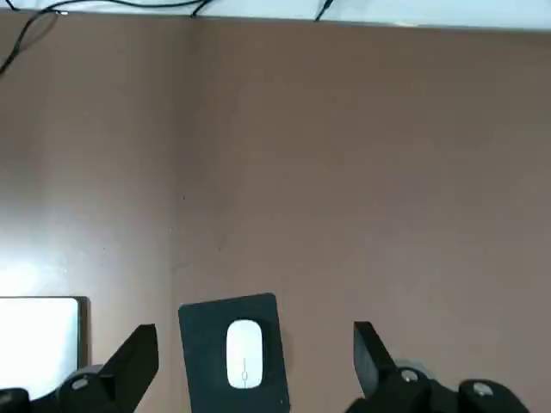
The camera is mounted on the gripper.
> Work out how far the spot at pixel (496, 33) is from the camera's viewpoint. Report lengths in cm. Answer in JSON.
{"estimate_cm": 58.3}
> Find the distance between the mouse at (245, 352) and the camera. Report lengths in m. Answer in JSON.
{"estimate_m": 0.516}
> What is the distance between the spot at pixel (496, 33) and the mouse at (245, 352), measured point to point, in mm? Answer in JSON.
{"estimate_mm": 690}
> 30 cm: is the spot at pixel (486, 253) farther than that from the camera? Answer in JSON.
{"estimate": true}
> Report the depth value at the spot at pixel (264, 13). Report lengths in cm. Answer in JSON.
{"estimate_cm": 56.3}
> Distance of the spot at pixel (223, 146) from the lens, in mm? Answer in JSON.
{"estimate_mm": 560}
